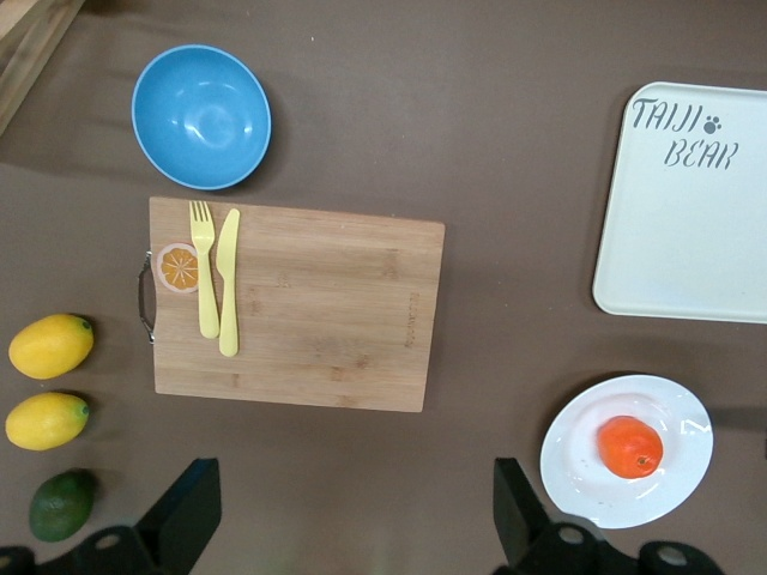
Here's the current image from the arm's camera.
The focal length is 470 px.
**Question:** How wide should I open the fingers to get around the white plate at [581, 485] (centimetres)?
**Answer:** 22.7 centimetres.

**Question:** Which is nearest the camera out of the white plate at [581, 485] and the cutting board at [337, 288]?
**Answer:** The cutting board.

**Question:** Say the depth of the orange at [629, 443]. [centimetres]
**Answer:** 55.7 centimetres.

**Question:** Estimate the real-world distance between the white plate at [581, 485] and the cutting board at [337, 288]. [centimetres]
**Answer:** 42.5 centimetres.

